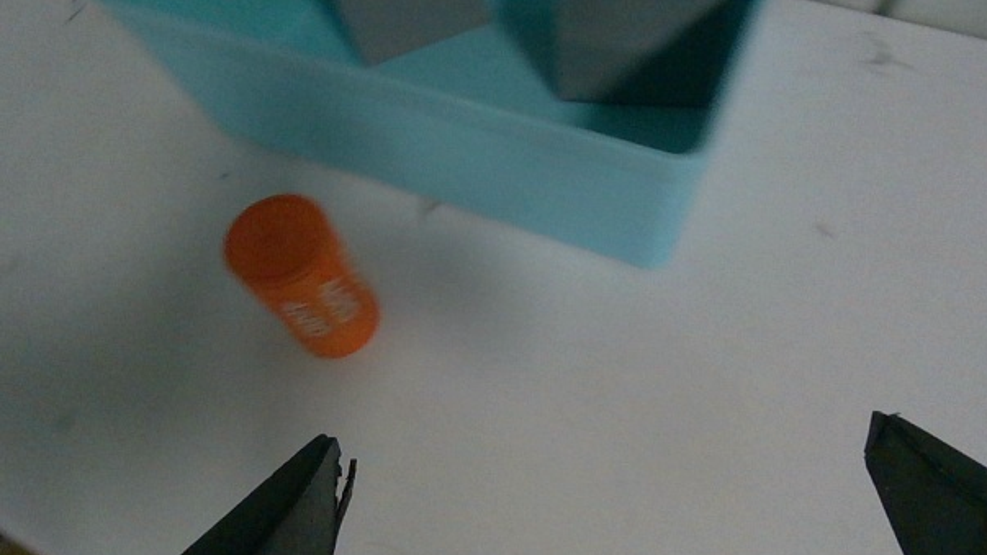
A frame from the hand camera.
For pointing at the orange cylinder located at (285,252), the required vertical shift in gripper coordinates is down.
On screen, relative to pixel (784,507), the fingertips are higher.
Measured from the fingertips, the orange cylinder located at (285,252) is 20 cm away.
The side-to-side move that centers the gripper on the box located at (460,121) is 4 cm left.
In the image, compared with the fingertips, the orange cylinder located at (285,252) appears higher.
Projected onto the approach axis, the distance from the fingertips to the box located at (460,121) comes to 21 cm.
